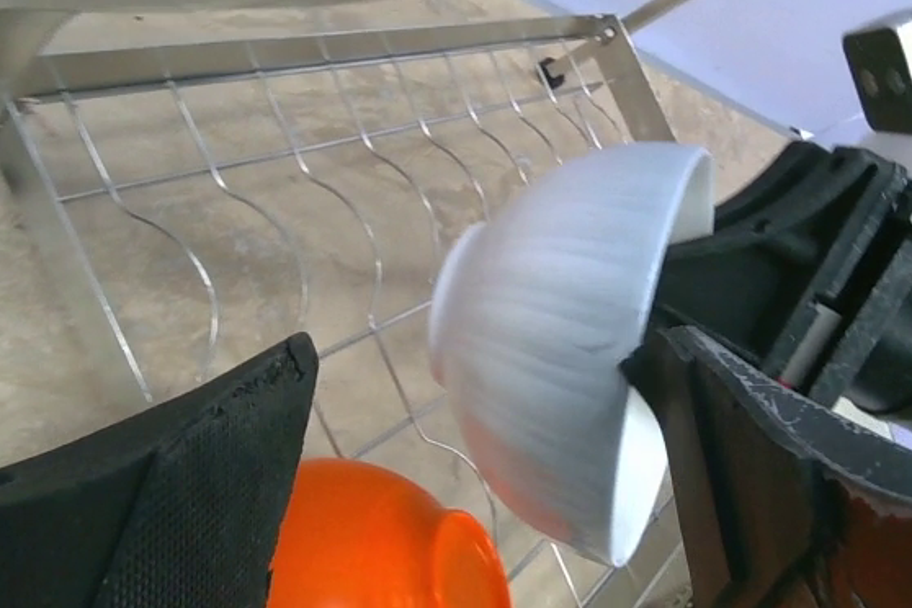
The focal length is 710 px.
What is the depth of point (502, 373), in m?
0.164
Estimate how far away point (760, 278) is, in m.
0.233
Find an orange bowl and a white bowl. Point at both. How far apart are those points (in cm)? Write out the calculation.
Orange bowl: pixel (386, 553), depth ≈ 19.3 cm
White bowl: pixel (549, 272), depth ≈ 16.2 cm
Offset across the image ≈ 9.1 cm
Depth offset = 19.3 - 16.2 = 3.1 cm
Total distance = √(offset across the image² + depth offset²) = √(9.1² + 3.1²) = 9.6 cm
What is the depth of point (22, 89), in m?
0.222
